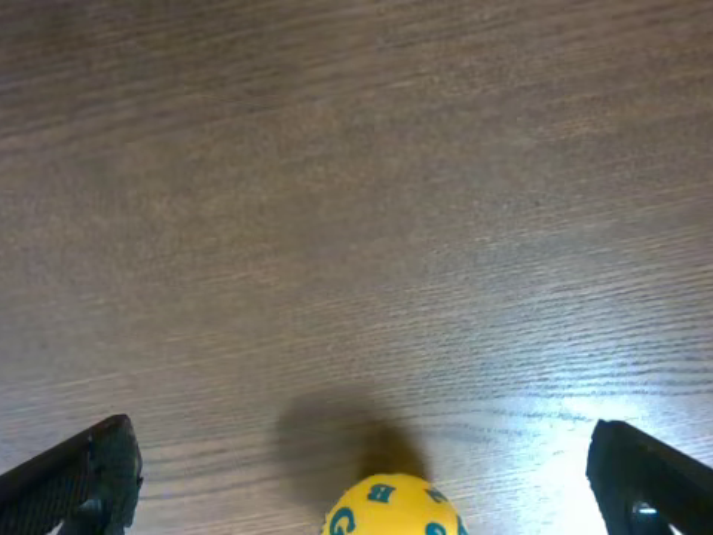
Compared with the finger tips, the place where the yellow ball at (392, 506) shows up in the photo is lower.
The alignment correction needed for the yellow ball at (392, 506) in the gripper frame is 0.9 centimeters to the right and 9.7 centimeters down.
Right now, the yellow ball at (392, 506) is 11.6 centimeters from the gripper tips.
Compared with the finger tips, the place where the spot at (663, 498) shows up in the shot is lower.
